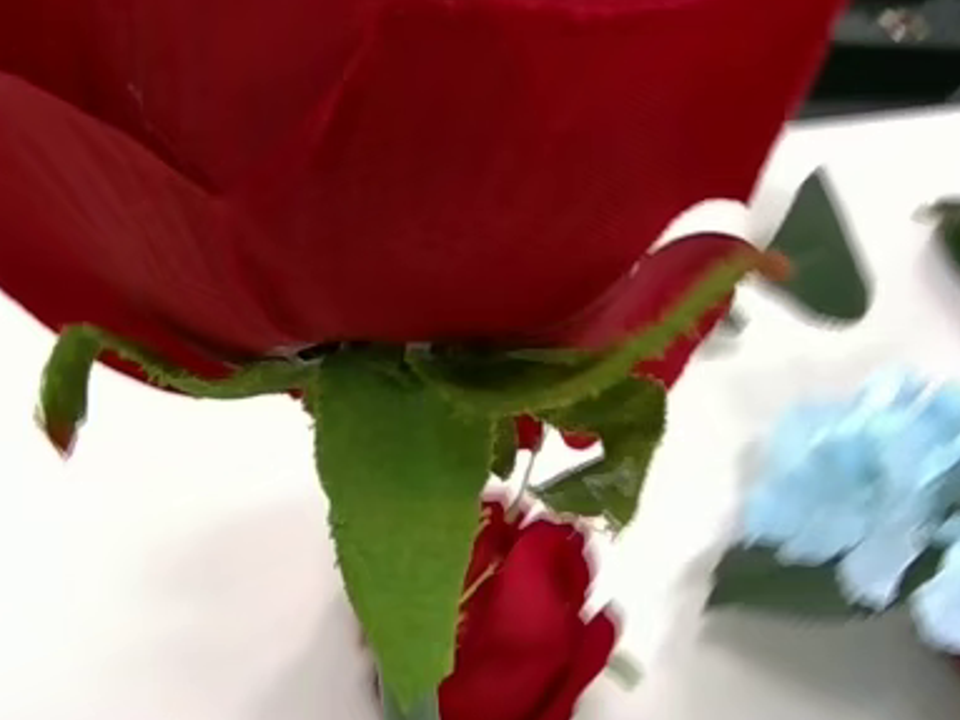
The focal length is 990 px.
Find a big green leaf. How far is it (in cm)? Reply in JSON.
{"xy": [825, 272], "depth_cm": 55.1}
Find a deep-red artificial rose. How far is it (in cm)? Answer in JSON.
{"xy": [525, 640], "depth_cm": 28.7}
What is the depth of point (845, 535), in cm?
38.0
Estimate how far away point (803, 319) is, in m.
0.541
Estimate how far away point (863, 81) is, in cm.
228.7
